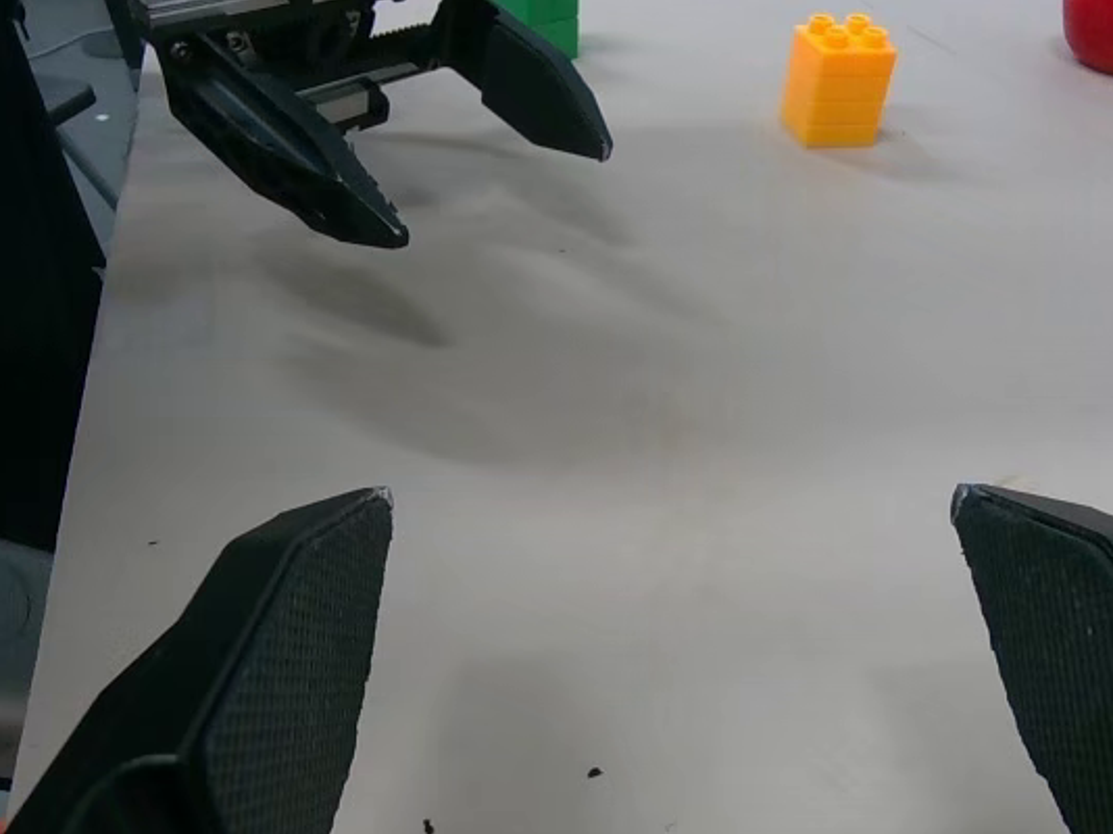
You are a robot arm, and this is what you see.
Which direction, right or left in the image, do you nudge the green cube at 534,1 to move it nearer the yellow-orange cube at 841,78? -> right
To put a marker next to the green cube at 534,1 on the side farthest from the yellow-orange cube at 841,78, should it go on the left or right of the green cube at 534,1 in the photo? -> left
